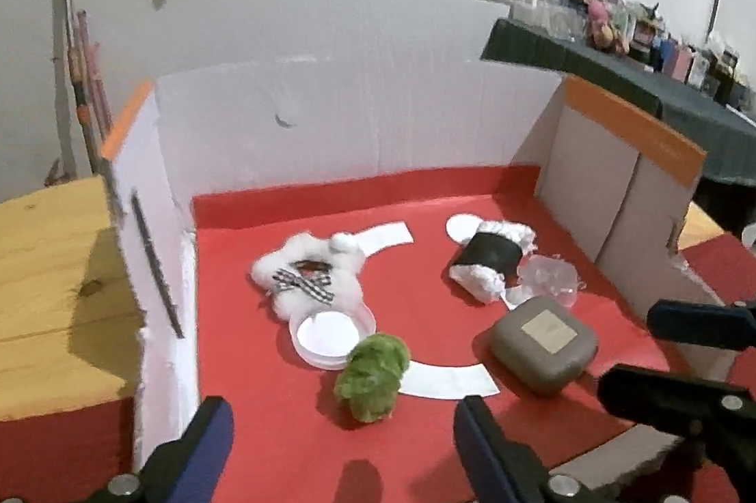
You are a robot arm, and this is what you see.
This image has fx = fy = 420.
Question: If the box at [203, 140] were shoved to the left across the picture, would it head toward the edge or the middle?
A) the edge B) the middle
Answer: A) the edge

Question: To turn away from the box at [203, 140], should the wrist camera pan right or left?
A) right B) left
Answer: A) right

